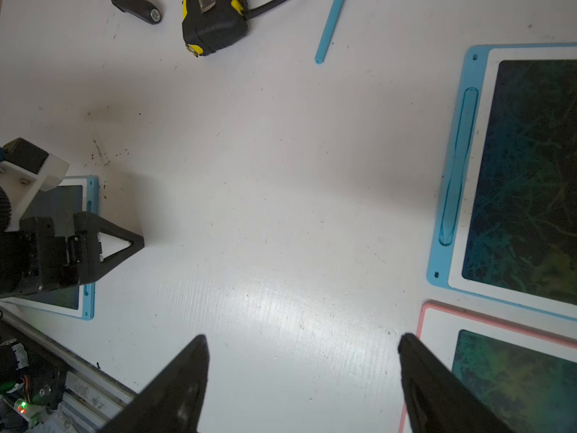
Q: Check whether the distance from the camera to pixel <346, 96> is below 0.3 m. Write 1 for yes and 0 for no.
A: 1
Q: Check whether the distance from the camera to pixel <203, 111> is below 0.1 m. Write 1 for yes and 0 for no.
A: 0
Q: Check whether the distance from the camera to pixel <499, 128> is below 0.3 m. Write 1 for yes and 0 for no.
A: 1
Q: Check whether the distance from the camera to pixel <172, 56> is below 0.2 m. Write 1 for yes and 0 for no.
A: 0
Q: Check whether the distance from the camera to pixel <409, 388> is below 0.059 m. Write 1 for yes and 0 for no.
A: 0
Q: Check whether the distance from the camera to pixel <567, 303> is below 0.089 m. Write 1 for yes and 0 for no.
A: 0
